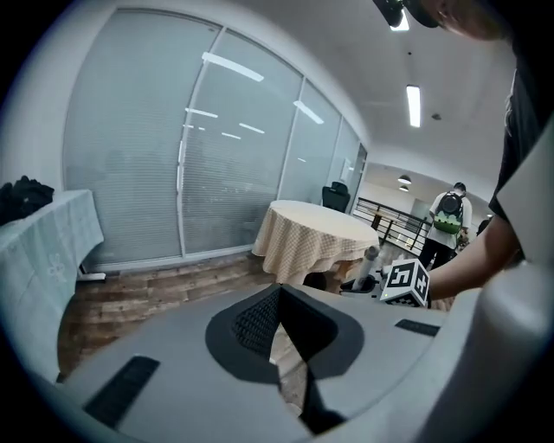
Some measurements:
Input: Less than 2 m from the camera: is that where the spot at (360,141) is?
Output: no
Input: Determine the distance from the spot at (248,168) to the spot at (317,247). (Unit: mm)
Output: 1026 mm or so.
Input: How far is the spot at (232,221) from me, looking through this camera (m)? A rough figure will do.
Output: Roughly 1.39 m.
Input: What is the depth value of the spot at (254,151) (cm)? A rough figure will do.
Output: 123 cm or so.
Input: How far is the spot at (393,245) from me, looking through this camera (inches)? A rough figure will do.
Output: It's about 120 in away.
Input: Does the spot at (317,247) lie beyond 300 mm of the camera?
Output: yes
